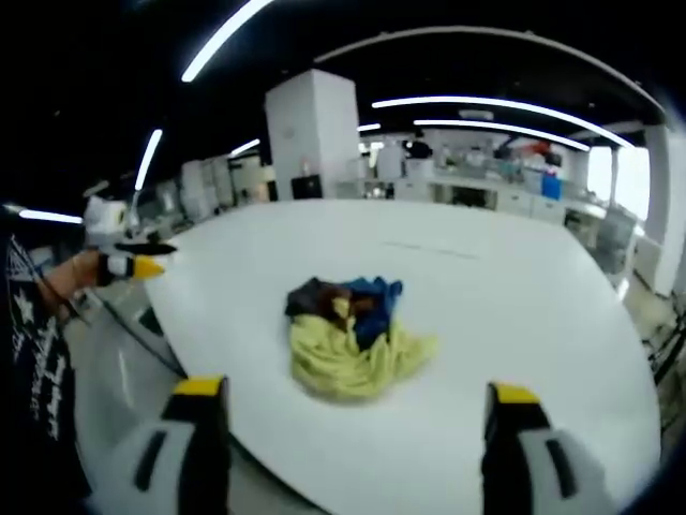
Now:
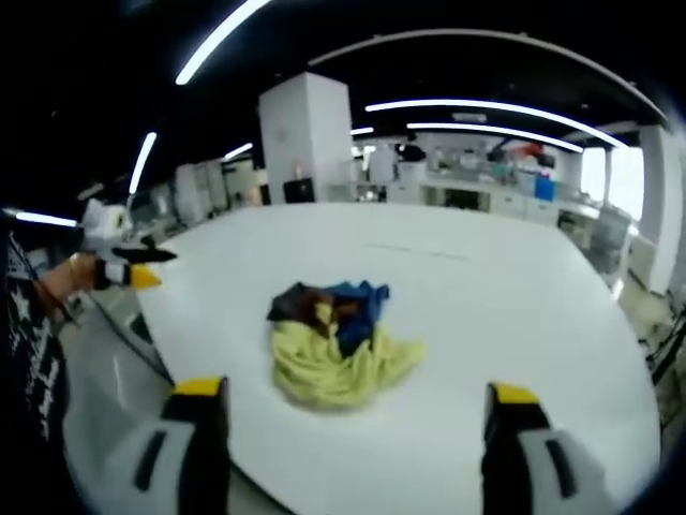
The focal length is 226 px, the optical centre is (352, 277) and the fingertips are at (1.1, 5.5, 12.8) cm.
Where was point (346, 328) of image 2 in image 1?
[363, 322]
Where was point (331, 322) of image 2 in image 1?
[349, 316]
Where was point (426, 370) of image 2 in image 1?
[438, 365]
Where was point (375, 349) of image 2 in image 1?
[392, 342]
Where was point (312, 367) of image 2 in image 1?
[331, 359]
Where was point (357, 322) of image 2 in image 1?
[373, 317]
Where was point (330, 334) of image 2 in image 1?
[348, 327]
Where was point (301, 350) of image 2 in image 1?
[320, 343]
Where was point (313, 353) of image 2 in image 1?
[331, 346]
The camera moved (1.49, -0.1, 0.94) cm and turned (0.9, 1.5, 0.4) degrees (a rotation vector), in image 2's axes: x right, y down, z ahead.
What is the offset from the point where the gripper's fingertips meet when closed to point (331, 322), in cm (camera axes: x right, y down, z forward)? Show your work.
Match in image 1: (349, 316)
Lens distortion: too large to triangulate
Estimated depth ~ 29.0 cm
Right of the camera = (x - centre x) * depth / focal length = (331 - 352) * 29.0 / 226 = -2.7 cm
Down from the camera = (y - centre y) * depth / focal length = (322 - 277) * 29.0 / 226 = 5.8 cm
Offset = (right, down, depth) - fingertips = (-2.7, 5.8, 29.0) - (1.1, 5.5, 12.8) = (-3.8, 0.3, 16.2) cm
Would the fingertips close on that exact spot? no
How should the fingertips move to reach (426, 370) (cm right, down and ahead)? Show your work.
Match in image 1: (438, 365)
Lens distortion: too large to triangulate
Estimated depth ~ 24.8 cm
Right of the camera ~ 9.0 cm
Down from the camera ~ 11.3 cm
Offset = (right, down, depth) - fingertips = (9.0, 11.3, 24.8) - (1.1, 5.5, 12.8) = (7.9, 5.8, 12.0) cm
Would the fingertips close on that exact spot? no
